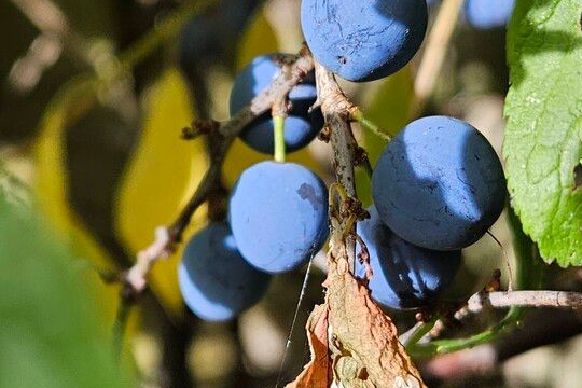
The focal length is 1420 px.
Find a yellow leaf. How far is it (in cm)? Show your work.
Location: (161, 179)
Opposite edges: (161, 300), (169, 69)
Apparent span = √((169 - 161)² + (300 - 69)²) = 231 px
Physical span ≈ 3.2 cm
Depth = focal length · physical span / apparent span = 1420 · 3.2 / 231 = 19.7 cm
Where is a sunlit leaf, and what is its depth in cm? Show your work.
Location: (60, 186)
Opposite edges: (52, 100), (110, 316)
Apparent span = √((110 - 52)² + (316 - 100)²) = 224 px
Physical span ≈ 3.1 cm
Depth = focal length · physical span / apparent span = 1420 · 3.1 / 224 = 19.7 cm
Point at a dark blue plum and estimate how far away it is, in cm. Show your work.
Location: (439, 183)
Opposite edges: (402, 129), (476, 239)
Apparent span = √((476 - 402)² + (239 - 129)²) = 133 px
Physical span ≈ 1.2 cm
Depth = focal length · physical span / apparent span = 1420 · 1.2 / 133 = 12.8 cm
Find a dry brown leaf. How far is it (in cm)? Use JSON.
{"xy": [371, 350], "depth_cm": 12.1}
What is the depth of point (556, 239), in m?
0.133
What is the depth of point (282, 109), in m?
0.141
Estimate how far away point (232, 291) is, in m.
0.154
